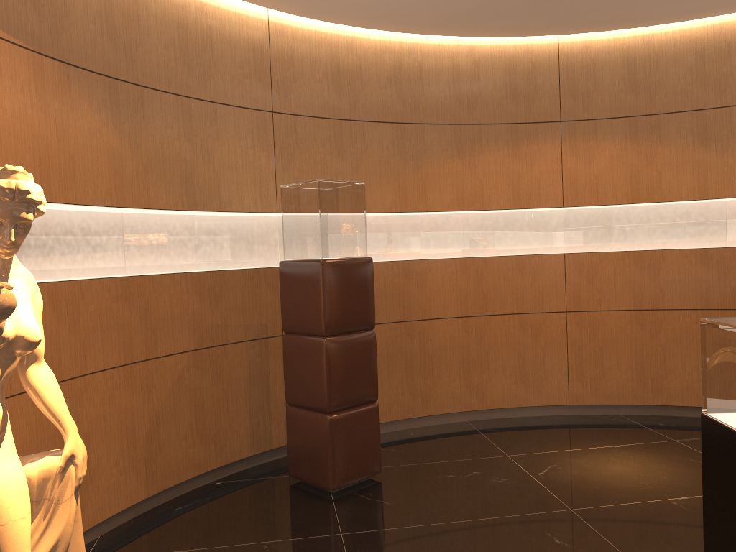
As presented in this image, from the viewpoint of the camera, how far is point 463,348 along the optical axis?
5554 mm

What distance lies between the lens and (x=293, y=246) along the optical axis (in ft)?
13.8

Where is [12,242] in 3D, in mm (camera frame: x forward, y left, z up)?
(1890, 1054, 99)

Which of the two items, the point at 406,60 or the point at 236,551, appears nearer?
the point at 236,551

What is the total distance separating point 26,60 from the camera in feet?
10.2

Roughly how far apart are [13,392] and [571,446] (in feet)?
12.3

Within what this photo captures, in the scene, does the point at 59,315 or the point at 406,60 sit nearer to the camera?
the point at 59,315

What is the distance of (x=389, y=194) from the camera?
5.30 meters

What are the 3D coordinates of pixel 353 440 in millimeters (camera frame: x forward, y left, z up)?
(4115, 90, -1060)

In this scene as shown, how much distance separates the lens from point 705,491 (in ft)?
8.17

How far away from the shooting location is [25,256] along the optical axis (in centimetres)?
308

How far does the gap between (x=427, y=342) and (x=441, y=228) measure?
38.7 inches

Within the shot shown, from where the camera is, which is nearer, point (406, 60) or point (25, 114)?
point (25, 114)

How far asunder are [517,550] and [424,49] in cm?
396

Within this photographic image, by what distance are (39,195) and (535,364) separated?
458cm

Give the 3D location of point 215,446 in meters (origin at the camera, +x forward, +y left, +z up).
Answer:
(4.34, 1.04, -1.16)

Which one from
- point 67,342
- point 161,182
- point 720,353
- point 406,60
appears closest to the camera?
point 720,353

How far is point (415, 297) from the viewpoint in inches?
213

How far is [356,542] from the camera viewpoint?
3379mm

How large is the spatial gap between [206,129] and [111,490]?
2.34m

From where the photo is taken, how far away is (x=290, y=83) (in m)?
4.82

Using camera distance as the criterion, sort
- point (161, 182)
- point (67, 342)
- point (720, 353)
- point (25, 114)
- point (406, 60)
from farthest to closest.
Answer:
point (406, 60)
point (161, 182)
point (67, 342)
point (25, 114)
point (720, 353)

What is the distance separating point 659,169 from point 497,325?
1.91 m
